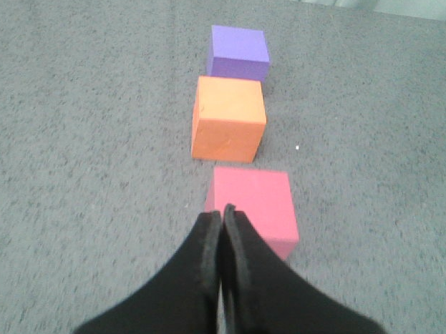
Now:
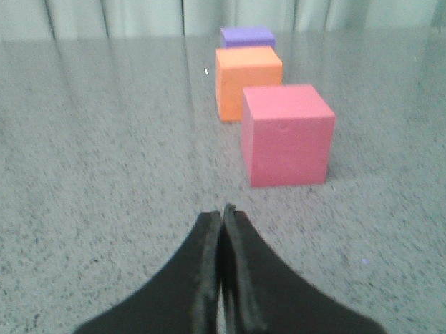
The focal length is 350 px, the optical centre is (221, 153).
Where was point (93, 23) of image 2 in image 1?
out of view
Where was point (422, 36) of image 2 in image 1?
[433, 39]
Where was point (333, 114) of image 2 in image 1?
[295, 242]
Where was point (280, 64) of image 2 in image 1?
[262, 122]
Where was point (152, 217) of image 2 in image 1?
[100, 306]
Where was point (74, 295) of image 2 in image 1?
out of view
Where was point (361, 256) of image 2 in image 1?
out of view
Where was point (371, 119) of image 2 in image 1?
[343, 181]
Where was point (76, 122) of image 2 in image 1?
[33, 133]
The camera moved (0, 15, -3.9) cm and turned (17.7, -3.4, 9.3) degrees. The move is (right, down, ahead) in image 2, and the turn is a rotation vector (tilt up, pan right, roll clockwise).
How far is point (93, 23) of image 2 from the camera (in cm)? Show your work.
In image 1: out of view, so can't triangulate
Estimated depth ≈ 65.8 cm
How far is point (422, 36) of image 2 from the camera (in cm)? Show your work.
In image 1: (433, 39)
Lens distortion: small
Corrected for the turn = (433, 39) rotated by (-17.7, 3.4, -9.3) degrees = (435, 116)
Parallax in y = 116 − 36 = 80 px
Pixels from centre = 116 − 153 = -37 px
Depth = (focal length × move down − pixels from centre × move ahead) / parallax = (350 × 15 − (-37) × (-3.9)) / 80 = (5250 − 144.3) / 80 = 5105.7 / 80 = 63.8 cm
